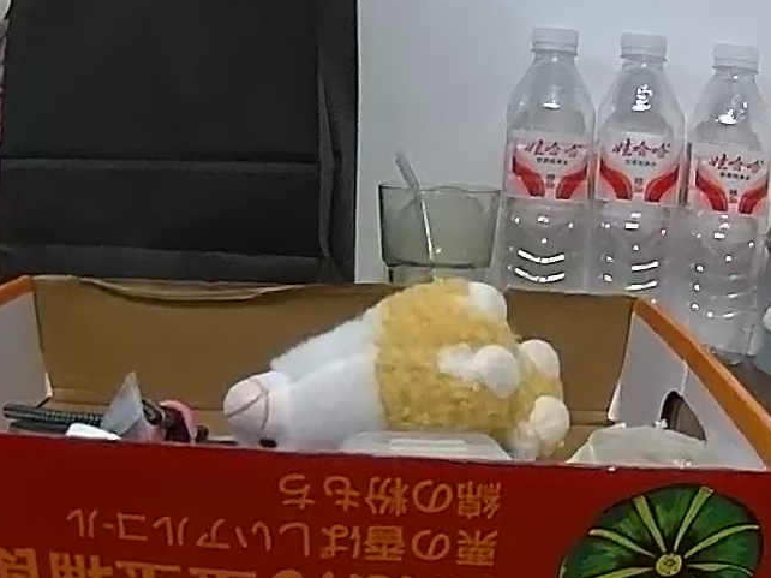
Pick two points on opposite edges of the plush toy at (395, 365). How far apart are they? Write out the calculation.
True span ~ 11.6 cm
Endpoints: (273, 360), (559, 372)
Span in pixels = sqrt((559 - 273)**2 + (372 - 360)**2) = 286 px
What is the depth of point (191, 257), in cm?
59.5
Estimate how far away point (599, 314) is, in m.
0.443
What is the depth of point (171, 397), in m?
0.470
